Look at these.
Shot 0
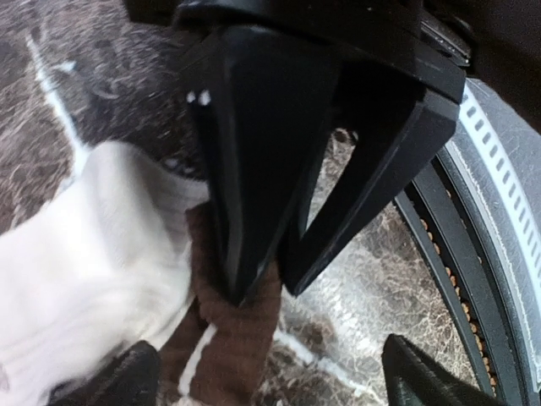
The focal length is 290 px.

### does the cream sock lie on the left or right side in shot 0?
left

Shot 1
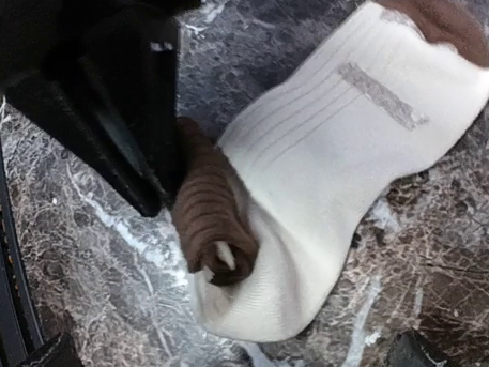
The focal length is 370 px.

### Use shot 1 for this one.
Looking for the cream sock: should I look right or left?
right

